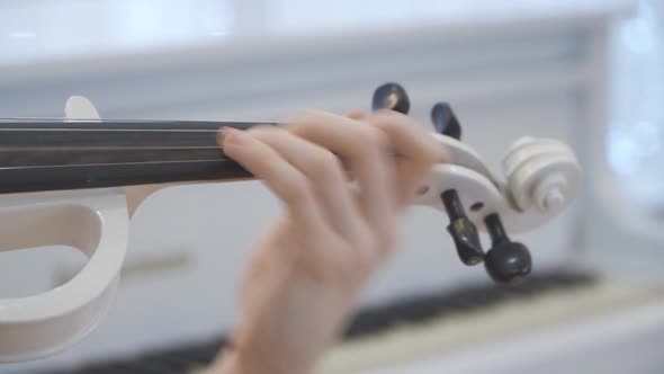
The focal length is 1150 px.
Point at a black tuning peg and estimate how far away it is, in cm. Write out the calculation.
Position in the image: (461, 230)
Edges: (447, 190), (475, 264)
Span in the image = √((475 − 447)² + (264 − 190)²) = 79 px
Real span ≈ 3.6 cm
Depth = focal length × real span ÷ span in the image = 1150 × 3.6 ÷ 79 = 52.4 cm
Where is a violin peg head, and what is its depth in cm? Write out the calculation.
Position in the image: (505, 254)
Edges: (488, 215), (517, 282)
Span in the image = √((517 − 488)² + (282 − 215)²) = 73 px
Real span ≈ 3.3 cm
Depth = focal length × real span ÷ span in the image = 1150 × 3.3 ÷ 73 = 52.0 cm
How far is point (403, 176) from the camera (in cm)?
50.1
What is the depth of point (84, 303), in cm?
45.7
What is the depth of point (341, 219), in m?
0.473
